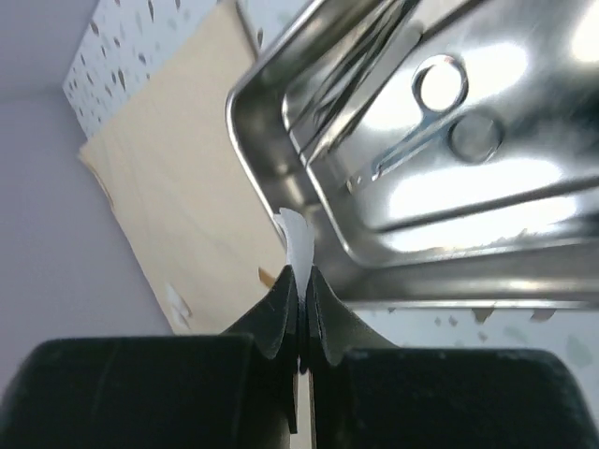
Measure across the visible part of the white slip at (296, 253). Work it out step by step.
Real size ≈ 1.1 cm
Edges: (286, 257), (313, 249)
Size in pixels = √((313 - 286)² + (257 - 249)²) = 28 px
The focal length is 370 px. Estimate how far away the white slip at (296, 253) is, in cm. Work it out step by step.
Depth = focal length · real size / size in pixels = 370 · 1.1 / 28 = 14.5 cm
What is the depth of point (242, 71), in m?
0.272
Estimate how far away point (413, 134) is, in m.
0.201
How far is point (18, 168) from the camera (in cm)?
65.6
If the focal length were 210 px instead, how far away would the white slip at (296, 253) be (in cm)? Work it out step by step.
Depth = focal length · real size / size in pixels = 210 · 1.1 / 28 = 8.3 cm
